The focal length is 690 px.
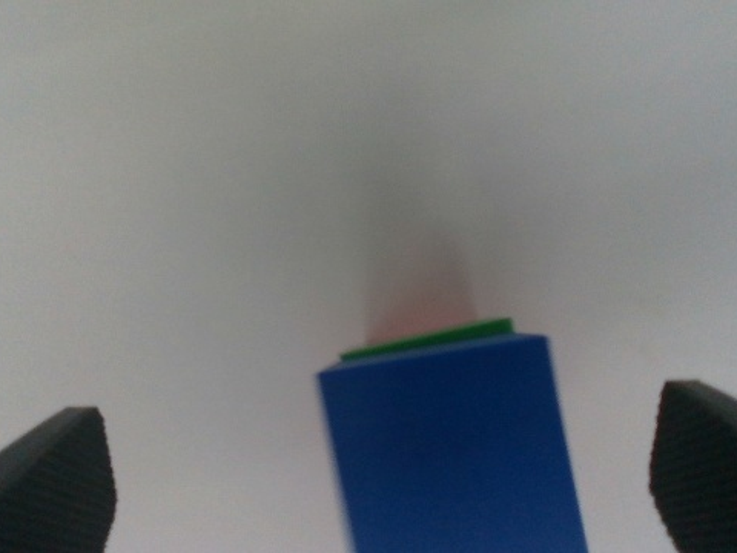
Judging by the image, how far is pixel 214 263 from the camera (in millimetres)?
306

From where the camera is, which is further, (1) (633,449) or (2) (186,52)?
(2) (186,52)

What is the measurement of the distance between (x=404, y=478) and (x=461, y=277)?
0.14 m

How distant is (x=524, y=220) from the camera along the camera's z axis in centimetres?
29.5

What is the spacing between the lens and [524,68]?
298mm

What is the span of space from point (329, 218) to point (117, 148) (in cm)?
10.1

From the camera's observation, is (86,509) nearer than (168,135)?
Yes

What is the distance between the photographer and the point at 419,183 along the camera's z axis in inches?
11.82

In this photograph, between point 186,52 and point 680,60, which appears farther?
point 186,52

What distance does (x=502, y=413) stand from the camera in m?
0.17

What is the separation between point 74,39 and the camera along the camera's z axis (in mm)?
316

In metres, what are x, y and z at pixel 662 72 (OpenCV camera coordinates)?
(0.122, -0.085, 0.292)

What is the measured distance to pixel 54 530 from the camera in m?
0.10

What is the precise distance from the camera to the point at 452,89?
0.986 feet

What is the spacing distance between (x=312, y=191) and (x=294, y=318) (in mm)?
56

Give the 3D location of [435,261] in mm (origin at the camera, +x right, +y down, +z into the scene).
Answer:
(29, -6, 298)

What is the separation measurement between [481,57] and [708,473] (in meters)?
0.23
